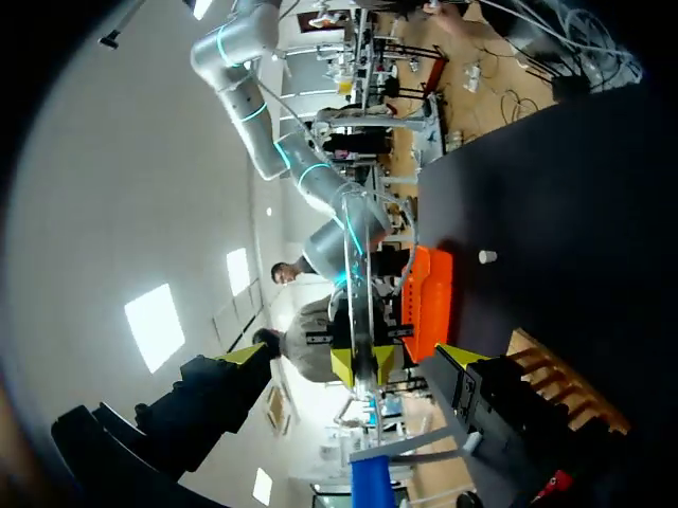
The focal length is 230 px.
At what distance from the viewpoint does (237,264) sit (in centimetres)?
309.6

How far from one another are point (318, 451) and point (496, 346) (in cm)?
509.9

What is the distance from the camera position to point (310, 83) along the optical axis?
4.412 meters

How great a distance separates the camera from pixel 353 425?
2.426m

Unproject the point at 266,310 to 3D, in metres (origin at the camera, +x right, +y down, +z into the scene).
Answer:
(-1.581, 0.869, 4.007)

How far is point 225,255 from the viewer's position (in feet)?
9.063

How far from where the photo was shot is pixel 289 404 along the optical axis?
167.12 inches

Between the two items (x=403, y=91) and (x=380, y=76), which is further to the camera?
(x=380, y=76)

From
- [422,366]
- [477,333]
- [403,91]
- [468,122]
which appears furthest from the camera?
[403,91]

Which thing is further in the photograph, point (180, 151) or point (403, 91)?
point (403, 91)

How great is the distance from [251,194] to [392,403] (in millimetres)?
5190

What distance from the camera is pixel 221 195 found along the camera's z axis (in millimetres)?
2648

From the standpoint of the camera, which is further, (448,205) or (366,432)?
(366,432)

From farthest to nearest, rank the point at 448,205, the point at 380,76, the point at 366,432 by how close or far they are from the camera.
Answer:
the point at 366,432
the point at 380,76
the point at 448,205

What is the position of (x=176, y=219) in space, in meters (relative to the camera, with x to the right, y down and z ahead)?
(-1.735, -0.454, 1.727)

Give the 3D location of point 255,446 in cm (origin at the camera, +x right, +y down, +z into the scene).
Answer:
(-145.0, 279.9, 239.5)

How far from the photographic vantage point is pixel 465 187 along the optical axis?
40.0cm

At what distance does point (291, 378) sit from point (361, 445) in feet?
7.254

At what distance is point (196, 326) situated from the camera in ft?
6.430

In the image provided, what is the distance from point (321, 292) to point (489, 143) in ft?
17.563

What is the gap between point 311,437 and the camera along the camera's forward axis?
152.68 inches

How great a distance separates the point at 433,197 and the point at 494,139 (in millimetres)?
307

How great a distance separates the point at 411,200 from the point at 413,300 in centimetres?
190.6
